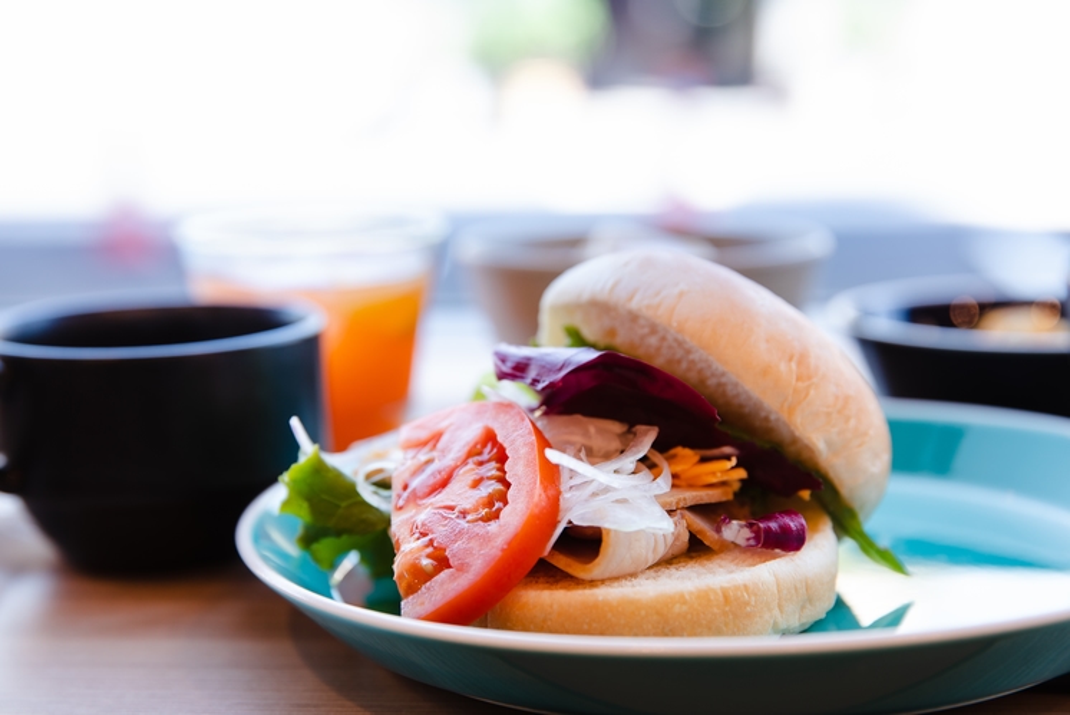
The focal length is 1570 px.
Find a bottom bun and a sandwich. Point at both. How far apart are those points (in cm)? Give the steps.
Bottom bun: at (686, 593), depth ~ 38.0 cm
Sandwich: at (627, 467), depth ~ 41.1 cm
Gap across the image ~ 3.1 cm
Depth gap = 41.1 - 38.0 = 3.1 cm
Straight-line distance = sqrt(gap across the image**2 + depth gap**2) = sqrt(3.1**2 + 3.1**2) = 4.4 cm
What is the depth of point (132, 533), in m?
0.455
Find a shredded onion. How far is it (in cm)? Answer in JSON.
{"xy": [605, 474], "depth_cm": 40.2}
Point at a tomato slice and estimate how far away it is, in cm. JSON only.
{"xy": [471, 508], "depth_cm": 39.2}
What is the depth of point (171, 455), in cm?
44.9
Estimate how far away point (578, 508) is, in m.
0.395
